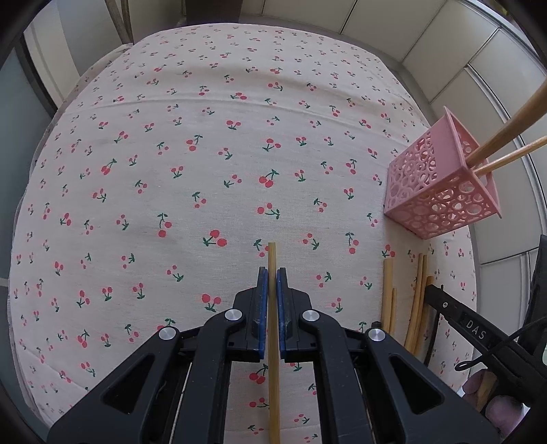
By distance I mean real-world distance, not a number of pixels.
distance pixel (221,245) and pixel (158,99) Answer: The 3D distance between pixel (221,245) and pixel (158,99) comes to 17.5 cm.
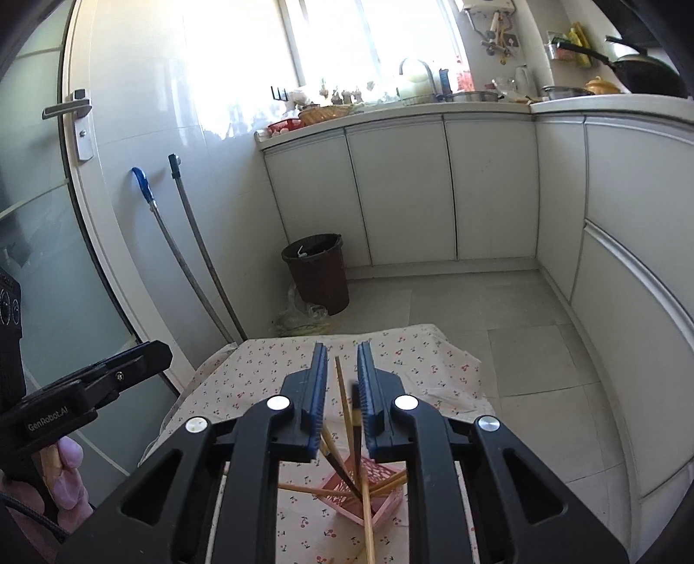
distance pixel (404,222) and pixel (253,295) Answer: The 3D distance between pixel (404,222) and pixel (253,295) comes to 69.3 cm.
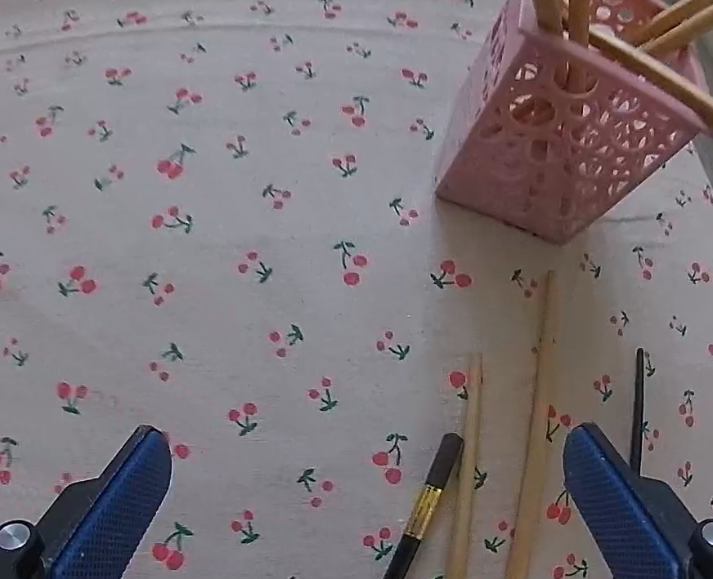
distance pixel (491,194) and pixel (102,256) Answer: The 3D distance between pixel (491,194) and pixel (102,256) comes to 16.0 cm.
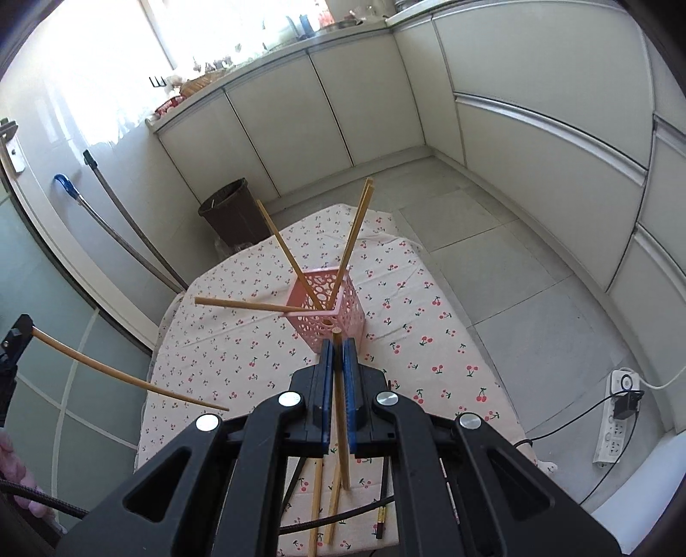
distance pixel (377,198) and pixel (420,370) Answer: The 3D distance between pixel (377,198) and pixel (420,370) comes to 95.4 cm.
